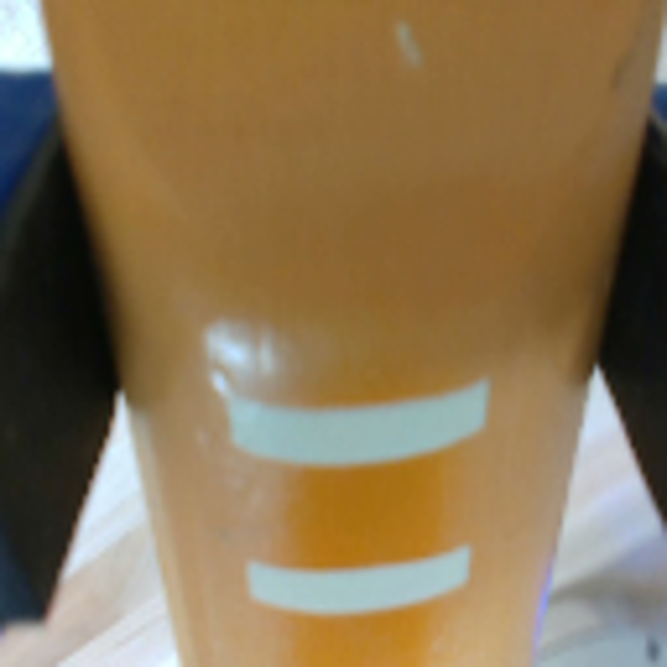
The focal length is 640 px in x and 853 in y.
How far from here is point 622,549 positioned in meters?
0.353

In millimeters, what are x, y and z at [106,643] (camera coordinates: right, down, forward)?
(-113, 116, 322)

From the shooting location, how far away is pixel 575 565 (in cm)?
35.3

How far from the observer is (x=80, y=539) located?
28.5 centimetres

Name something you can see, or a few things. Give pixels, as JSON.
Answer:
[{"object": "bread", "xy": [351, 289]}]

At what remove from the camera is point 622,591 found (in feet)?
1.208

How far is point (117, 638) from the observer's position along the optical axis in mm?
321

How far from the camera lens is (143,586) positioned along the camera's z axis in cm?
30.6

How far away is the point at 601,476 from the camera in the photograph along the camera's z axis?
0.320 metres

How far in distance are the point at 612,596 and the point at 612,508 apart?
0.192 feet

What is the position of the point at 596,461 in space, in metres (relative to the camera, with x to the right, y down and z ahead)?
(0.127, 0.047, 0.314)

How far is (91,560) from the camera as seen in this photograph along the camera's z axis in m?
0.292
